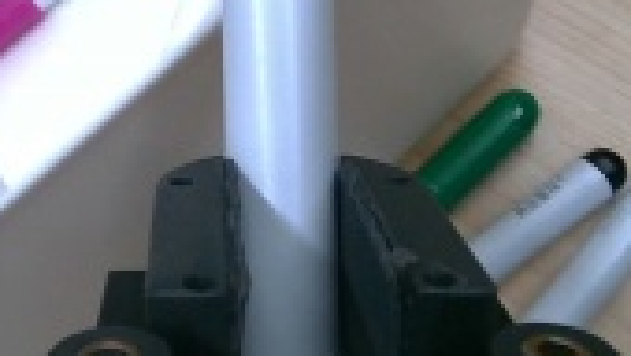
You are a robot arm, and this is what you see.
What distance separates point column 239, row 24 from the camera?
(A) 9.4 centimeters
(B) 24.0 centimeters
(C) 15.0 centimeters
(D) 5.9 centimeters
(A)
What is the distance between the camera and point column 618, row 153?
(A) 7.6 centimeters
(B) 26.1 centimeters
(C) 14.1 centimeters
(B)
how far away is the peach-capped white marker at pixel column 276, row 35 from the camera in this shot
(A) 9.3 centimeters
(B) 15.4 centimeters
(A)
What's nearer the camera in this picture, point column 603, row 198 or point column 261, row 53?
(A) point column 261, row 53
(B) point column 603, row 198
(A)
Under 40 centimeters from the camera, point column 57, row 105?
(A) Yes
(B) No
(A)
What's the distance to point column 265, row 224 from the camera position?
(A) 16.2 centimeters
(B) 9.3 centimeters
(B)
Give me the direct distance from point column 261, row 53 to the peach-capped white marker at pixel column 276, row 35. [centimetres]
0.3 centimeters
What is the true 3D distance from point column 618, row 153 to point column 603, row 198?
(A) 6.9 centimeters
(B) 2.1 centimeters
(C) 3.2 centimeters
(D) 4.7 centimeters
(B)
